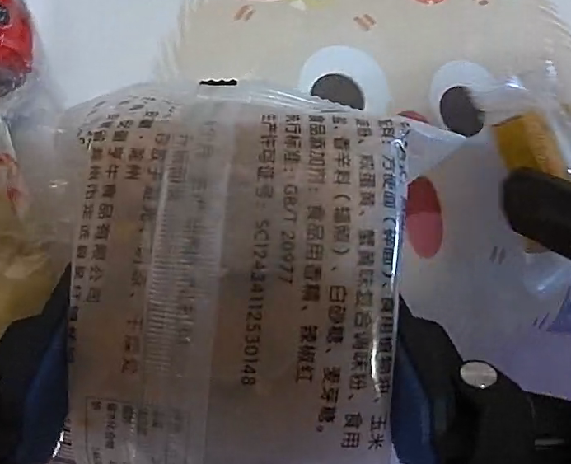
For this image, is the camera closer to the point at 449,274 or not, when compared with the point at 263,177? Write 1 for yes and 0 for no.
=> 0
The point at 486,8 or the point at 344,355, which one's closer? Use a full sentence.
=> The point at 344,355 and the point at 486,8 differ in depth, and the closer of them is the point at 344,355.
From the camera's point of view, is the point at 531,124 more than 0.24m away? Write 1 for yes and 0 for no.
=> 0
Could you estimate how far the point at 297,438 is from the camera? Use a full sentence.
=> The distance between the lens and the point at 297,438 is 0.092m.
